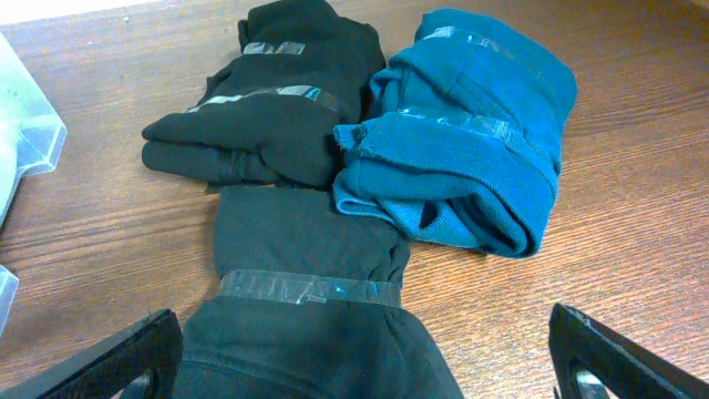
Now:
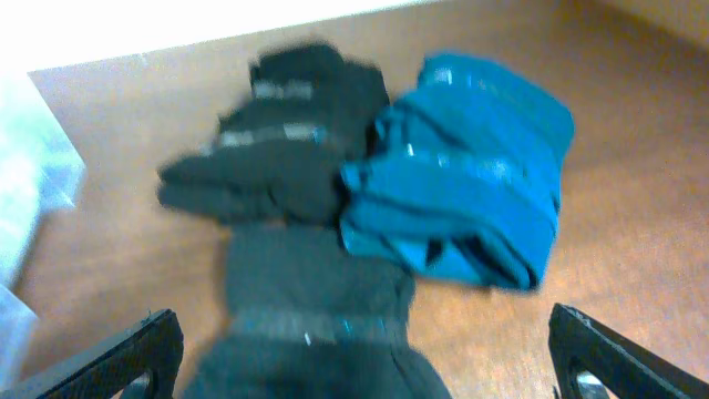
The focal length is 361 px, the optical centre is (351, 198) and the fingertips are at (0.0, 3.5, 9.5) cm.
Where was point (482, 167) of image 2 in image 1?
[481, 127]
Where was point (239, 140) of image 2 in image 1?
[227, 100]
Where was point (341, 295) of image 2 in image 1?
[333, 257]
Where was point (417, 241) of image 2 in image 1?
[412, 203]
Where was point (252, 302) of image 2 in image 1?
[241, 264]
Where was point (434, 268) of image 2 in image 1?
[429, 231]
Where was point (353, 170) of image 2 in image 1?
[347, 131]
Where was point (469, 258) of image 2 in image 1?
[465, 221]
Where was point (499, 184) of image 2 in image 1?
[498, 146]
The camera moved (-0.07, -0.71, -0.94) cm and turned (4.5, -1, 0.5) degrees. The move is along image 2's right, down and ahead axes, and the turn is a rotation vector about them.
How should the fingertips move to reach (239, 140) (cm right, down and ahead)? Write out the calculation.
Same point in image 1: (227, 100)
Lens distortion: small
Corrected for the turn = (227, 100) rotated by (-4.5, 1, -0.5) degrees = (235, 131)
Shift in y = 131 - 140 = -9 px, too small to triangulate
Depth by eye: about 28.9 cm
Right of the camera = (x - centre x) * depth / focal length = (239 - 351) * 28.9 / 361 = -9.0 cm
Down from the camera = (y - centre y) * depth / focal length = (140 - 198) * 28.9 / 361 = -4.6 cm
Offset = (right, down, depth) - fingertips = (-9.0, -4.6, 28.9) - (0.0, 3.5, 9.5) = (-9.0, -8.1, 19.4) cm
Between the fingers? no
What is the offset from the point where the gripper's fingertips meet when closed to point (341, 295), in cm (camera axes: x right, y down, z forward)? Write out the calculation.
Same point in image 1: (333, 257)
Lens distortion: small
Corrected for the turn = (333, 257) rotated by (-4.5, 1, -0.5) degrees = (340, 287)
Shift in y = 287 - 295 = -8 px, too small to triangulate
Depth by eye: about 21.1 cm
Right of the camera = (x - centre x) * depth / focal length = (341 - 351) * 21.1 / 361 = -0.6 cm
Down from the camera = (y - centre y) * depth / focal length = (295 - 198) * 21.1 / 361 = 5.7 cm
Offset = (right, down, depth) - fingertips = (-0.6, 5.7, 21.1) - (0.0, 3.5, 9.5) = (-0.6, 2.2, 11.6) cm
Between the fingers? no
